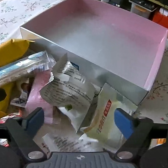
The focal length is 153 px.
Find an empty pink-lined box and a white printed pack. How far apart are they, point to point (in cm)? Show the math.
Empty pink-lined box: pixel (101, 36), depth ≈ 32.6 cm
White printed pack: pixel (68, 91), depth ≈ 17.4 cm
Gap across the image ≈ 11.9 cm
Depth gap = 32.6 - 17.4 = 15.2 cm
Straight-line distance = sqrt(gap across the image^2 + depth gap^2) = sqrt(11.9^2 + 15.2^2) = 19.3 cm
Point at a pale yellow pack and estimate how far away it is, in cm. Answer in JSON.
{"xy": [105, 120], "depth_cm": 19.2}
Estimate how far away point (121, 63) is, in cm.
28.1
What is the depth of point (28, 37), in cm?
26.7
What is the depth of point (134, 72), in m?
0.27
